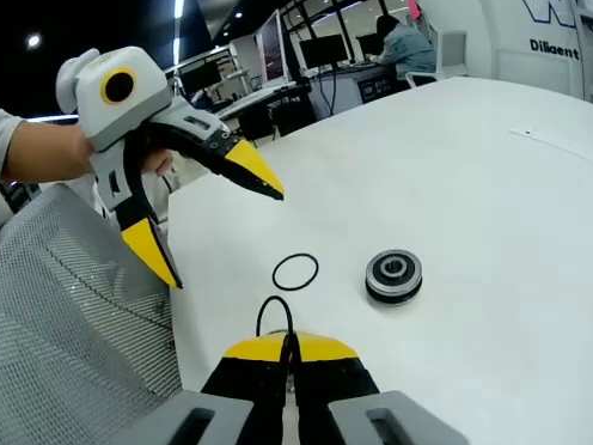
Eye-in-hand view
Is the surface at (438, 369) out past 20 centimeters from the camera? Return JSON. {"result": false}
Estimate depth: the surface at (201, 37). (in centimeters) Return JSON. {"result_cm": 344.8}
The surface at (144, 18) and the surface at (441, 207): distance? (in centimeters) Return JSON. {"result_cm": 418.5}
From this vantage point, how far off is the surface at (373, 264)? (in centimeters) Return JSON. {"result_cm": 18.0}
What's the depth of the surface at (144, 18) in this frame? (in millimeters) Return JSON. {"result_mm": 2206}
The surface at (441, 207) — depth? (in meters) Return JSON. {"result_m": 0.228}
